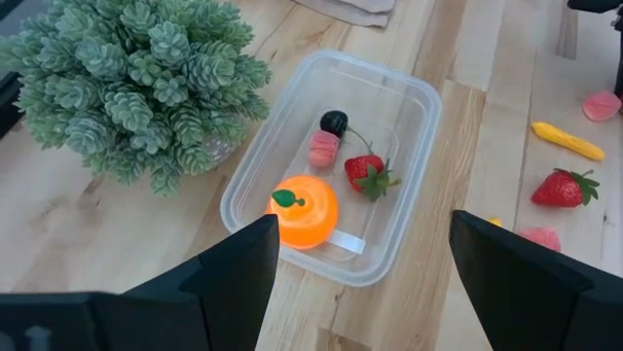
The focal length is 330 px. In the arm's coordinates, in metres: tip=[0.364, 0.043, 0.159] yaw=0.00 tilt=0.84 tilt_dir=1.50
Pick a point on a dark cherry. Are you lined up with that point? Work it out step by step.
Dark cherry: pixel (334, 118)
Spot straight below the gripper: (330, 295)
Gap right in the image ≈ 0.001 m
Gap up in the image ≈ 0.140 m
Image right, in the arm's axes = (cos(yaw), sin(yaw)) = (cos(0.00), sin(0.00)) = (1.000, 0.000)
Image up, in the arm's axes = (-sin(yaw), cos(yaw)) = (0.000, 1.000)
Move = gap right × image right + gap up × image up = 0.001 × (1.000, 0.000) + 0.140 × (0.000, 1.000) = (0.001, 0.140) m
Target = tip + move = (0.364, 0.043) + (0.001, 0.140) = (0.365, 0.183) m
Distance to move = √(0.001² + 0.140²) = 0.140 m
Lined up (within 0.02 m)? 0.140 ≥ 0.02, so no
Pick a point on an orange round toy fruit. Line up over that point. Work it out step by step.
Orange round toy fruit: pixel (302, 203)
Spot straight below the gripper: (330, 295)
Gap right in the image ≈ -0.023 m
Gap up in the image ≈ 0.054 m
Image right, in the arm's axes = (cos(yaw), sin(yaw)) = (cos(0.00), sin(0.00)) = (1.000, 0.000)
Image up, in the arm's axes = (-sin(yaw), cos(yaw)) = (0.000, 1.000)
Move = gap right × image right + gap up × image up = -0.023 × (1.000, 0.000) + 0.054 × (0.000, 1.000) = (-0.023, 0.054) m
Target = tip + move = (0.364, 0.043) + (-0.023, 0.054) = (0.341, 0.097) m
Distance to move = √((-0.023)² + 0.054²) = 0.059 m
Already lined up (within 0.02 m)? 0.059 ≥ 0.02, so no
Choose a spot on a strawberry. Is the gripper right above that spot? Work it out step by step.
Strawberry: pixel (567, 190)
Spot straight below the gripper: (330, 295)
Gap right in the image ≈ 0.192 m
Gap up in the image ≈ 0.076 m
Image right, in the arm's axes = (cos(yaw), sin(yaw)) = (cos(0.00), sin(0.00)) = (1.000, 0.000)
Image up, in the arm's axes = (-sin(yaw), cos(yaw)) = (0.000, 1.000)
Move = gap right × image right + gap up × image up = 0.192 × (1.000, 0.000) + 0.076 × (0.000, 1.000) = (0.192, 0.076) m
Target = tip + move = (0.364, 0.043) + (0.192, 0.076) = (0.556, 0.119) m
Distance to move = √(0.192² + 0.076²) = 0.206 m
Lined up (within 0.02 m)? 0.206 ≥ 0.02, so no
